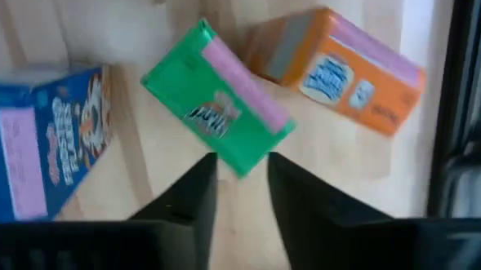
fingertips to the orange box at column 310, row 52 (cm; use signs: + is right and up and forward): [3.2, 4.2, 3.8]
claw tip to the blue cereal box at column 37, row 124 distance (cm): 9.9
